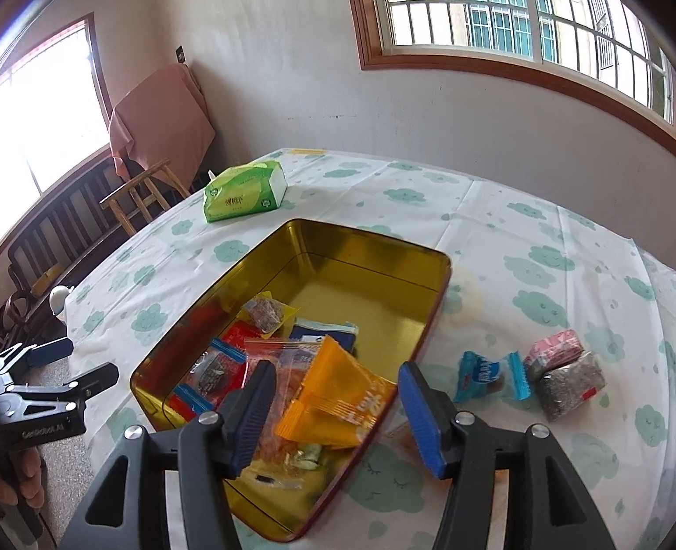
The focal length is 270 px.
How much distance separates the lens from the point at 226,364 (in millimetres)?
185

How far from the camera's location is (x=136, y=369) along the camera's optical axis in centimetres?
16.2

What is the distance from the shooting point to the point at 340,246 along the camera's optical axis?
274 mm

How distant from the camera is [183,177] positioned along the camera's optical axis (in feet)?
6.025

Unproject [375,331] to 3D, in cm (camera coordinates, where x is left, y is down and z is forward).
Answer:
(-3.2, 4.8, 22.6)

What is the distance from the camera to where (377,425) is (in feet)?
0.405

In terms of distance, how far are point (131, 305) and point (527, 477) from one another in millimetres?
436

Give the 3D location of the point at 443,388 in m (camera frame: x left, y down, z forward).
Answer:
(-0.079, 0.084, 0.177)

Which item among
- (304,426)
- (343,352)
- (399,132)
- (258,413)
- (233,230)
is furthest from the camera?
(399,132)

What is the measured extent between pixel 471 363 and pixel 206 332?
227 mm

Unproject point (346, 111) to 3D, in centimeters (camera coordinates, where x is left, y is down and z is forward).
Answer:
(-4.6, -82.2, 118.1)

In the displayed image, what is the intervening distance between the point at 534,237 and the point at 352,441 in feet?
1.102

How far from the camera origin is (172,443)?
0.061m

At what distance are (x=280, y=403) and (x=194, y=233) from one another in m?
0.371

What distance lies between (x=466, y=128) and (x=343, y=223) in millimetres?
903

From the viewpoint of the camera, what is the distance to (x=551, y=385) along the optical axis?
0.137 metres

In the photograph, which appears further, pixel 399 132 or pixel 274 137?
pixel 274 137

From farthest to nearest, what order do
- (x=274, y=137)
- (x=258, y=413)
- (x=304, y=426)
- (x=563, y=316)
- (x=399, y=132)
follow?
(x=274, y=137) > (x=399, y=132) > (x=563, y=316) > (x=304, y=426) > (x=258, y=413)

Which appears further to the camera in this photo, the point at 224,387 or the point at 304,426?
the point at 224,387

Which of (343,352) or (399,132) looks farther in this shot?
(399,132)

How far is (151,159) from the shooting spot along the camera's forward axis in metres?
1.599

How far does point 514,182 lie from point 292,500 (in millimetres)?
1182

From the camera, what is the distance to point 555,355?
145mm
